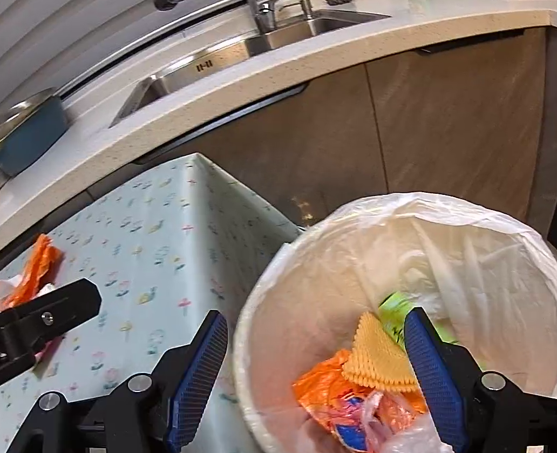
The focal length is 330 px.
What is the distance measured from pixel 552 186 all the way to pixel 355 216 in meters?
0.83

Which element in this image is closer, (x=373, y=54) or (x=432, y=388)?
(x=432, y=388)

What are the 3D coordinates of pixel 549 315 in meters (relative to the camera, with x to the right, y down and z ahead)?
(0.192, 0.064, 0.176)

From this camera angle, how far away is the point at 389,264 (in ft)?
1.03

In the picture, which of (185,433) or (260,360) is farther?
(260,360)

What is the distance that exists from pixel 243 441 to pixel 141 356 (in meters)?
0.11

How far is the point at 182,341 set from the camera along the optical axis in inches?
8.95

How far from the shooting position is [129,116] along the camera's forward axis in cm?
53.0

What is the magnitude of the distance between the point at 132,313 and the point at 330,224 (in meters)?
0.19

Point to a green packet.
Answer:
(392, 310)

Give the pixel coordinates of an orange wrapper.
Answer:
(325, 388)

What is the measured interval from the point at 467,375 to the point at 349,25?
2.478 ft

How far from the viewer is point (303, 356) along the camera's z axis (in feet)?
1.02

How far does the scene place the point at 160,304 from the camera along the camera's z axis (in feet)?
0.87

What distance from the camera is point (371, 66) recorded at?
490 mm

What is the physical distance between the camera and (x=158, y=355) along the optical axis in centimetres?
22.5

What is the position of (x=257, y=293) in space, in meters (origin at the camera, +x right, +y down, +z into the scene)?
(-0.017, 0.053, 0.263)

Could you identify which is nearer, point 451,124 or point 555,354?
point 555,354

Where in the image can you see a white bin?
(271,416)

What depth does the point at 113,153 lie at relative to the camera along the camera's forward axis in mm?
461
